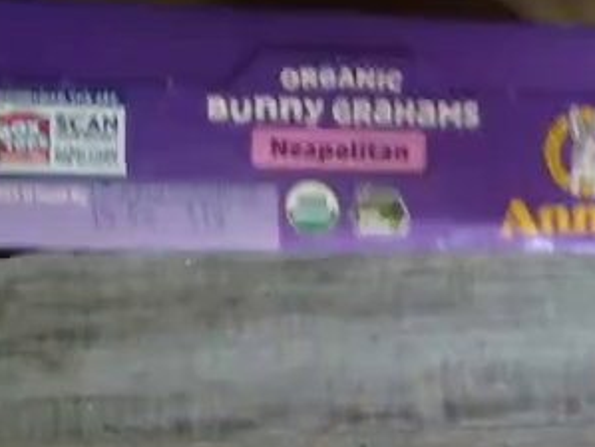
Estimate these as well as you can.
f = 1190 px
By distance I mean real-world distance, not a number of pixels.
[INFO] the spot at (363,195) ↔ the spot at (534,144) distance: 0.032 m
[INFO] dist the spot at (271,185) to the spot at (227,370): 0.292 m
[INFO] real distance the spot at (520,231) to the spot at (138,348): 0.316 m
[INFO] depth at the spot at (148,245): 0.225 m
